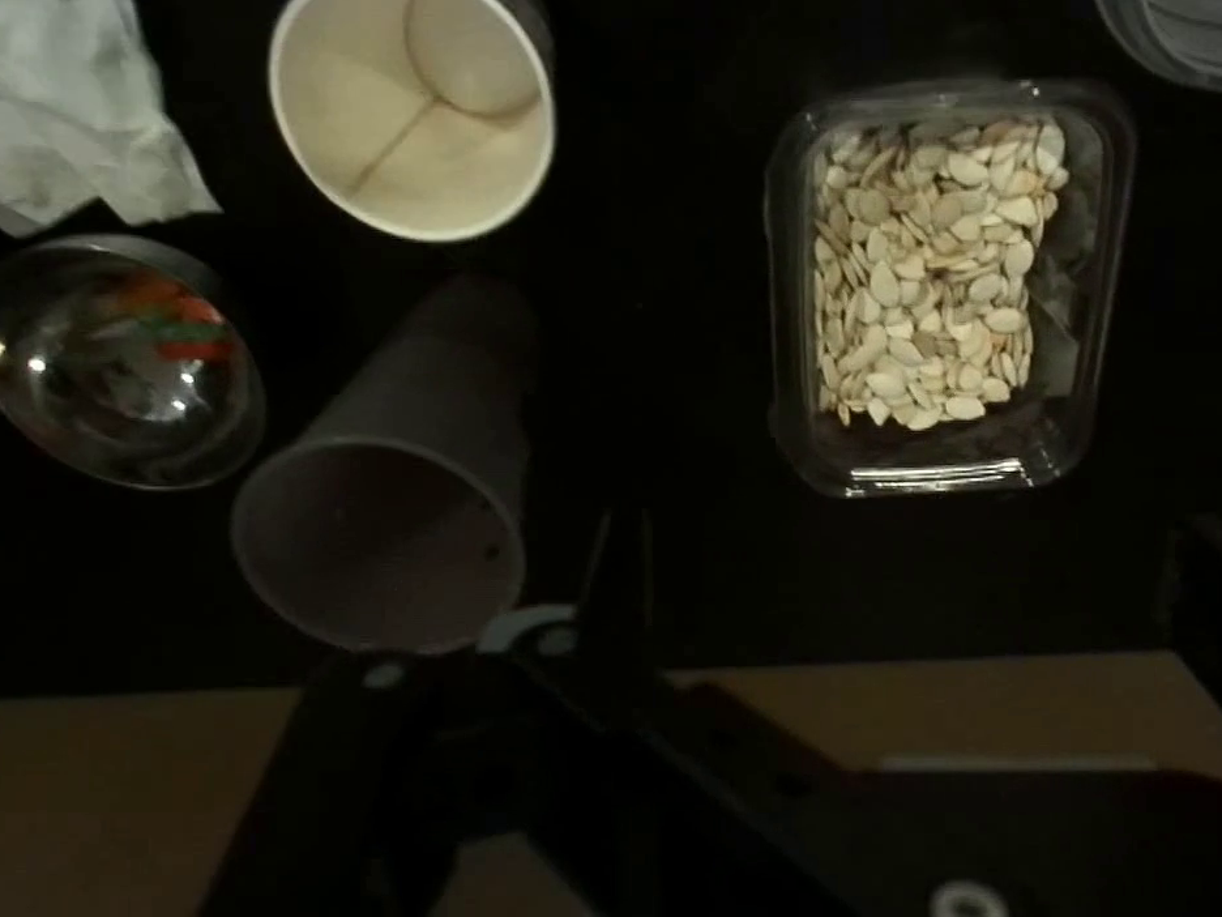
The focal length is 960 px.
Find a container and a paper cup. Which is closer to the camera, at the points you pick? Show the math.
Container: at (1008, 451), depth ~ 45.4 cm
Paper cup: at (410, 56), depth ~ 39.2 cm
Comparison: 39.2 < 45.4
Answer: paper cup
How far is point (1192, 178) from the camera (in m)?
0.433
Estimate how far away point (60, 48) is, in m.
0.379
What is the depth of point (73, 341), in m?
0.423
